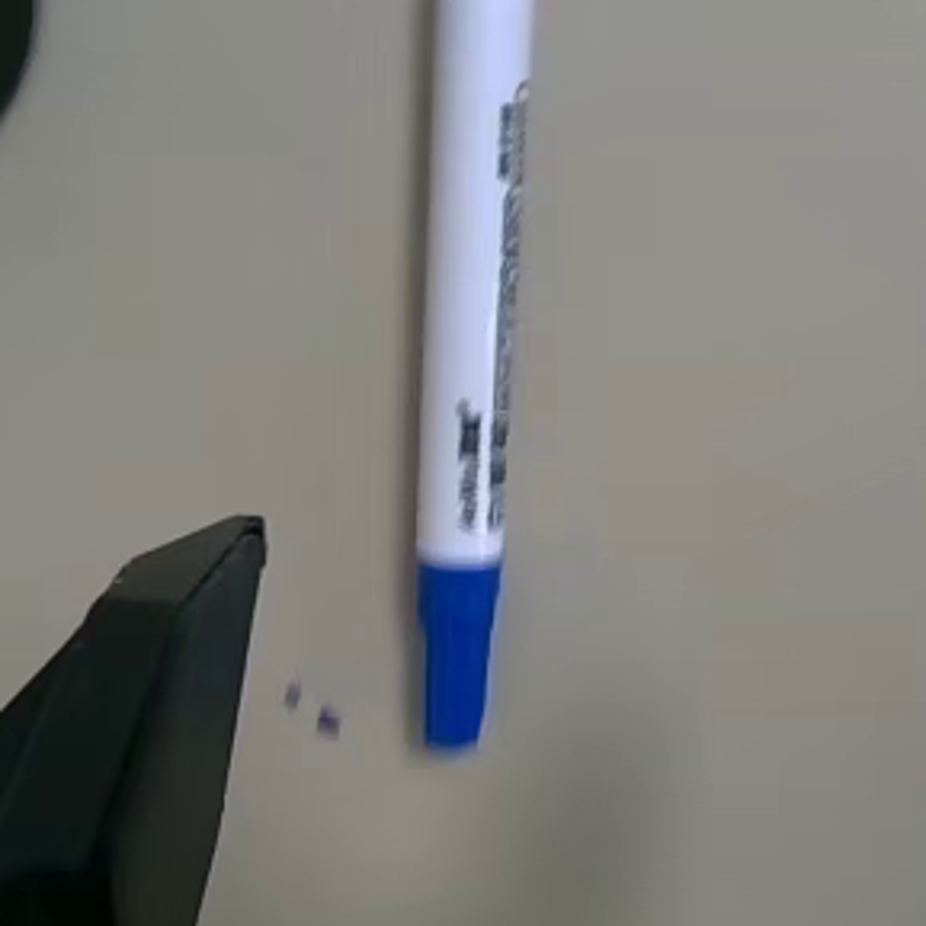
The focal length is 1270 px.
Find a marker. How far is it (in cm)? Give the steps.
Position in the image: (475, 293)
Edges: (423, 318), (516, 322)
Size in pixels = √((516 - 423)² + (322 - 318)²) = 93 px
Actual size ≈ 1.4 cm
Depth = focal length × actual size / size in pixels = 1270 × 1.4 / 93 = 19.1 cm
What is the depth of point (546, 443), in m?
0.21
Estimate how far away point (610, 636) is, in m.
0.21
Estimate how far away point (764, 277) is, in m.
0.20
